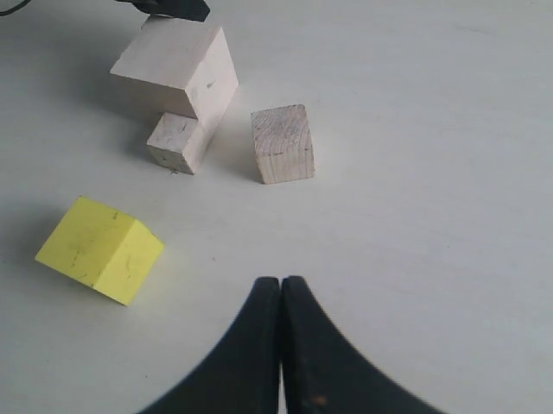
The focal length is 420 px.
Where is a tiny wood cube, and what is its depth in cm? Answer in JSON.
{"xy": [281, 128], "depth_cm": 37.1}
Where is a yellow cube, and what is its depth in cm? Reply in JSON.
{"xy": [98, 245], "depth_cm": 33.0}
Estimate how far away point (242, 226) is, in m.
0.388
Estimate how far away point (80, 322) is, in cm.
36.7
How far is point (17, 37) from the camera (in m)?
0.560
